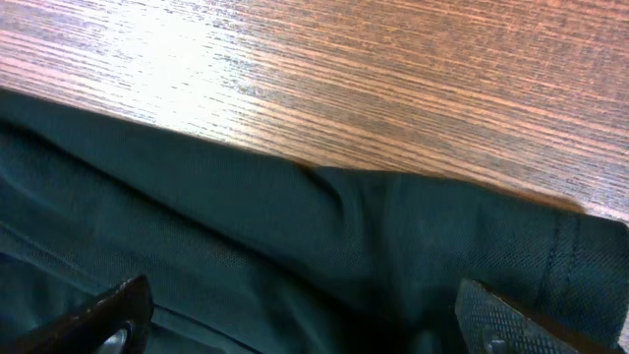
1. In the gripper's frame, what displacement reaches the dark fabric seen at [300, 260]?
left: 5 millimeters, down: 21 millimeters, forward: 40 millimeters
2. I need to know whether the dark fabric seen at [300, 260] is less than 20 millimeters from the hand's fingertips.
no
